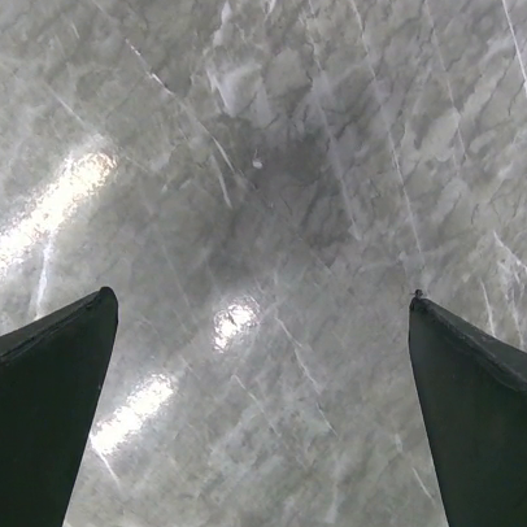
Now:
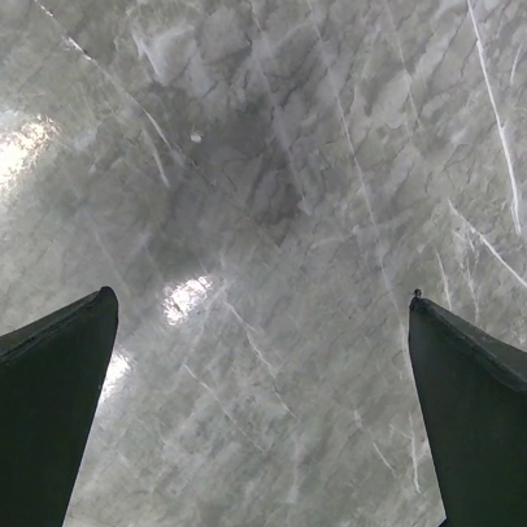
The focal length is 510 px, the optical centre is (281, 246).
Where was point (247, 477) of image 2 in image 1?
[287, 491]
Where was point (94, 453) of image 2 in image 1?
[147, 454]
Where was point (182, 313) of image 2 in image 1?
[235, 325]
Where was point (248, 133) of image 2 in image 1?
[305, 161]
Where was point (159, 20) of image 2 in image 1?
[230, 59]
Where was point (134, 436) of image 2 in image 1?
[184, 440]
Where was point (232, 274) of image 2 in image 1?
[284, 292]
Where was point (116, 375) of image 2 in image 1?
[171, 380]
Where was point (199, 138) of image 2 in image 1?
[260, 164]
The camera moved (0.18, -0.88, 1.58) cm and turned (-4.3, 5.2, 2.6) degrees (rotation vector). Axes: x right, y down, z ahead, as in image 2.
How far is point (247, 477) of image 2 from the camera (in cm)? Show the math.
Match in image 1: (287, 491)
Lens distortion: small
Corrected for the turn = (287, 491) rotated by (4.3, -5.2, -2.6) degrees = (251, 446)
Parallax in y = 446 - 477 = -31 px
Pixels from centre = 446 - 246 = 200 px
Depth = (focal length * move down - pixels from centre * move ahead) / parallax = (510 * (-0.88) - 200 * 1.58) / (-31) = (-448.8 - 316) / (-31) = -764.8 / (-31) = 24.7 cm
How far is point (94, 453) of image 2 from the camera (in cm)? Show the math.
Match in image 1: (147, 454)
Lens distortion: small
Corrected for the turn = (147, 454) rotated by (4.3, -5.2, -2.6) degrees = (110, 422)
Parallax in y = 422 - 453 = -31 px
Pixels from centre = 422 - 246 = 176 px
Depth = (focal length * move down - pixels from centre * move ahead) / parallax = (510 * (-0.88) - 176 * 1.58) / (-31) = (-448.8 - 278.08) / (-31) = -726.88 / (-31) = 23.4 cm
